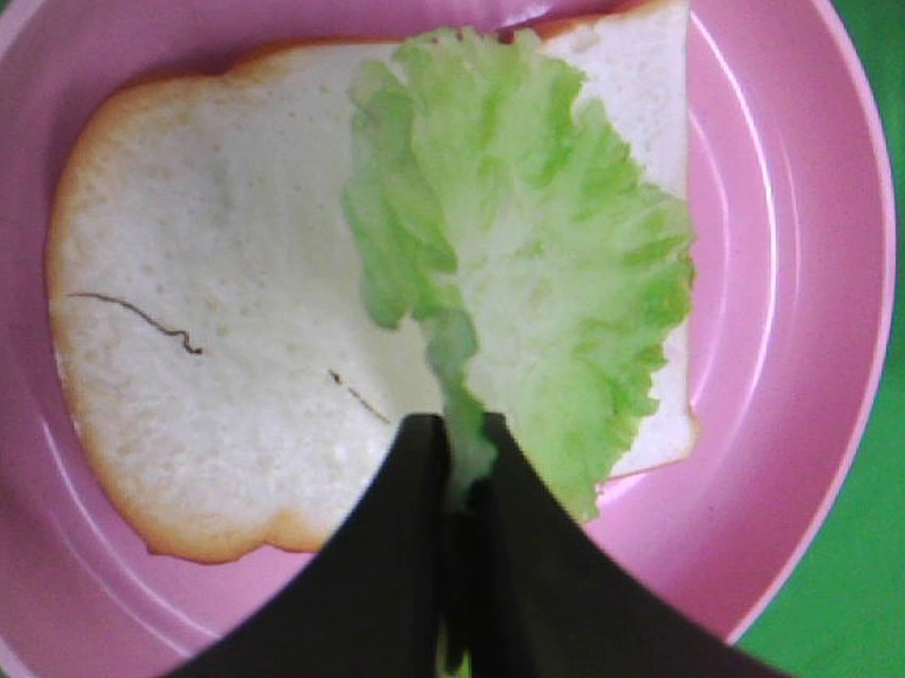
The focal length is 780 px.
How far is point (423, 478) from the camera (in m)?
0.10
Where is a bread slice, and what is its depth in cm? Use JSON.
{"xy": [238, 394], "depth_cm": 14.7}
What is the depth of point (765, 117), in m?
0.19
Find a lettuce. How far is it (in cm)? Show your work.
Pixel: (551, 292)
Edges: (421, 35), (620, 454)
Size in the image = √((620 − 421)² + (454 − 35)²) = 464 px
Physical size ≈ 10.1 cm
Depth = focal length × physical size / size in the image = 780 × 10.1 / 464 = 17.0 cm
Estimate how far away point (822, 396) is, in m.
0.20
